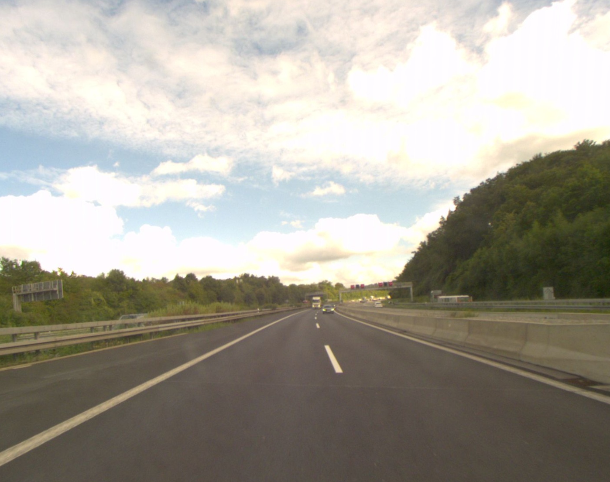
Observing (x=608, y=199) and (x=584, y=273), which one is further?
(x=608, y=199)

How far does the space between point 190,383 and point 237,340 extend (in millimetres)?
9748

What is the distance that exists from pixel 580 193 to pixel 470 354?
253 feet

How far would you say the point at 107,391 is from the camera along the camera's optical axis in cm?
752

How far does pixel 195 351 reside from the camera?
14.1m

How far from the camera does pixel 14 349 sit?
10.4 metres

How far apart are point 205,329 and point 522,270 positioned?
67.2 metres

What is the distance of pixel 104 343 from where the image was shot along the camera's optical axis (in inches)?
615

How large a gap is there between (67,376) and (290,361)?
582 centimetres

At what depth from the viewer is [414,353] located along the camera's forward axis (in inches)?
482

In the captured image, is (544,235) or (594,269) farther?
(544,235)

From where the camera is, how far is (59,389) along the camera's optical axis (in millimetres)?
7802

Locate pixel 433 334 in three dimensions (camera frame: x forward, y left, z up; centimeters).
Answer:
(1653, -535, -401)

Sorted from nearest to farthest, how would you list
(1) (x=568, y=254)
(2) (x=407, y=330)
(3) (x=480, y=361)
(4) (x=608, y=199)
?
(3) (x=480, y=361), (2) (x=407, y=330), (1) (x=568, y=254), (4) (x=608, y=199)

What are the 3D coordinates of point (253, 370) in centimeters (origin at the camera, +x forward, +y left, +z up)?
(960, 134, -332)

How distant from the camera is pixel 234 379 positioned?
334 inches

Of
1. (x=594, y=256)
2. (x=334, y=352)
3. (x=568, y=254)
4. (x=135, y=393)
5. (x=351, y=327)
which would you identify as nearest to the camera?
(x=135, y=393)

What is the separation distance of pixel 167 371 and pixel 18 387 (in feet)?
10.7

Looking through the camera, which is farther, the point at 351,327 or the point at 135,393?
the point at 351,327

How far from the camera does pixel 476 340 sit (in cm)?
1238

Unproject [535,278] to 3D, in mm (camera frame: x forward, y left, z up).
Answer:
(70752, -39648, -7102)

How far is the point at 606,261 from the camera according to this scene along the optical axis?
52248 mm

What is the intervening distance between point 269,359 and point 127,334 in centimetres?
844
